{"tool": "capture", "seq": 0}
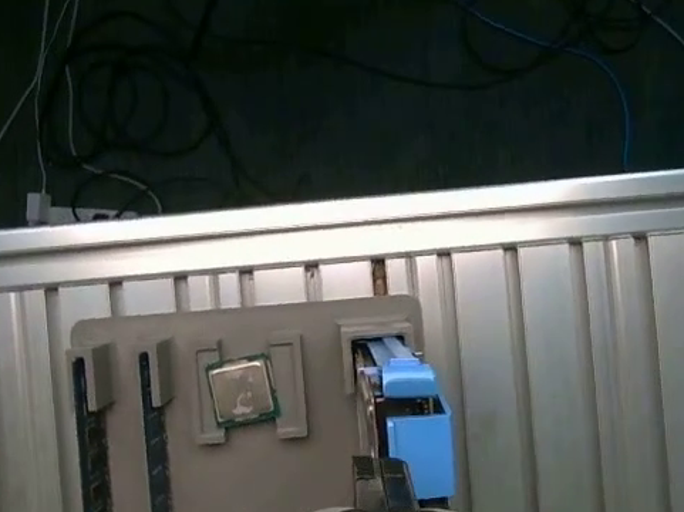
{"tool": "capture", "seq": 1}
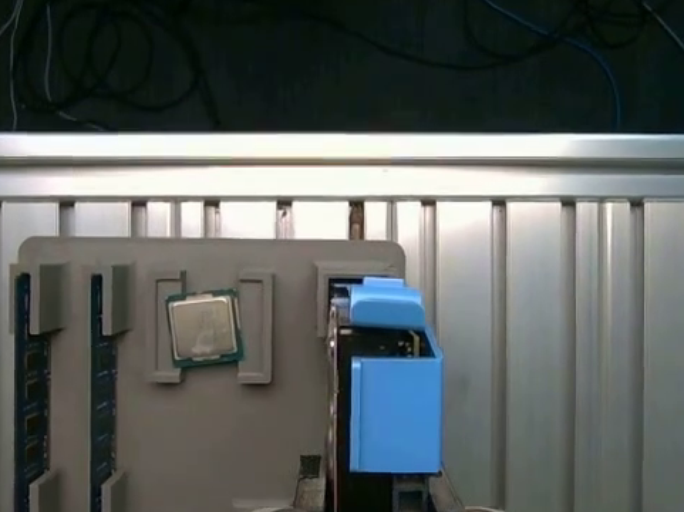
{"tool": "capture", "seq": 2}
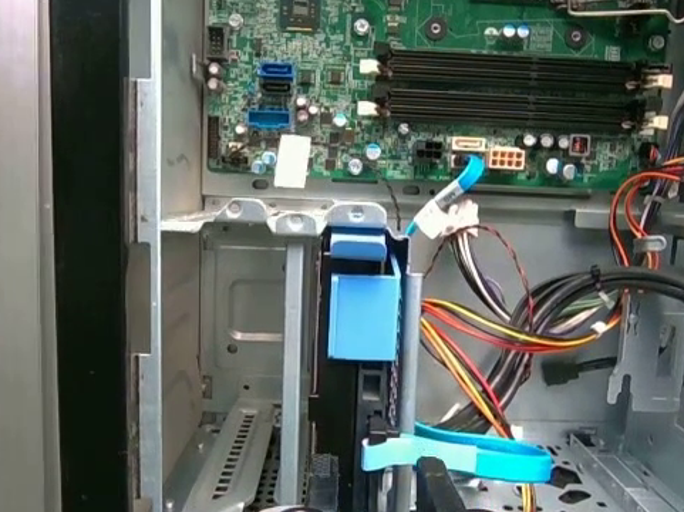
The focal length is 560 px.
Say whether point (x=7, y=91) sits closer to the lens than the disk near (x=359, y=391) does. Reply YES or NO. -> NO
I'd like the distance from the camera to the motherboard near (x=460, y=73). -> The scene depth at the motherboard near (x=460, y=73) is 293 millimetres.
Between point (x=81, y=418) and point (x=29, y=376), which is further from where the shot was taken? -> As for point (x=29, y=376) and point (x=81, y=418), the farther away is point (x=29, y=376).
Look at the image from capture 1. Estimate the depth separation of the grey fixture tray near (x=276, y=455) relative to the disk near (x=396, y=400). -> From the viewpoint, the grey fixture tray near (x=276, y=455) is farther than the disk near (x=396, y=400) by approximately 186 millimetres.
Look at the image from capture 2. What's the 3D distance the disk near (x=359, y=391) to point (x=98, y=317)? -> Between the disk near (x=359, y=391) and point (x=98, y=317), the distance is 80 millimetres.
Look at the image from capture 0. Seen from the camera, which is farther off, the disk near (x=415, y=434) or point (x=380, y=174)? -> Of the disk near (x=415, y=434) and point (x=380, y=174), the one farther from the camera is point (x=380, y=174).
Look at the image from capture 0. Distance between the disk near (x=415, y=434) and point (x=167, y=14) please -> In the real scene, the disk near (x=415, y=434) and point (x=167, y=14) are separated by 1217 millimetres, point to point.
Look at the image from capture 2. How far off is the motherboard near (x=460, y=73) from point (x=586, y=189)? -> Between point (x=586, y=189) and the motherboard near (x=460, y=73), the distance is 95 millimetres.
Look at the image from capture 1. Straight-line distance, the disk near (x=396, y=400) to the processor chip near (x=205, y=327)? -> distance from the disk near (x=396, y=400) to the processor chip near (x=205, y=327) is roughly 191 millimetres
